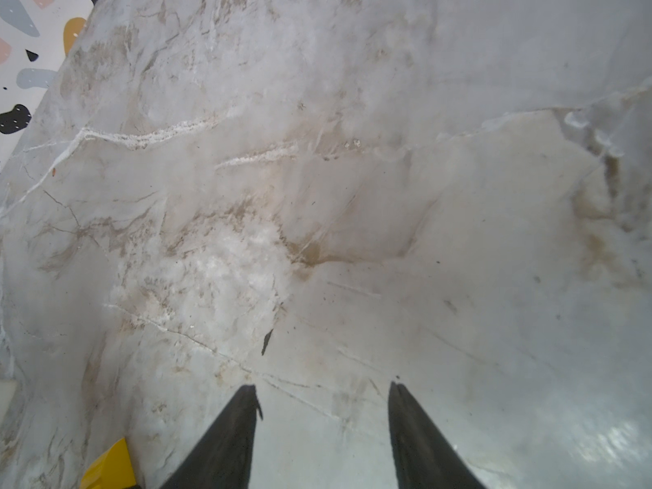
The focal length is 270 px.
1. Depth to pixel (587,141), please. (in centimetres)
11.2 cm
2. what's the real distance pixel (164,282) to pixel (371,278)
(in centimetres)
16.2 cm
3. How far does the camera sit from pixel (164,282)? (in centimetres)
20.9 cm
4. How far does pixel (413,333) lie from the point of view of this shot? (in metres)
0.133 m
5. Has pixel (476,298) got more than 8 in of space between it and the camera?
no
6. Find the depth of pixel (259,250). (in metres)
0.175 m
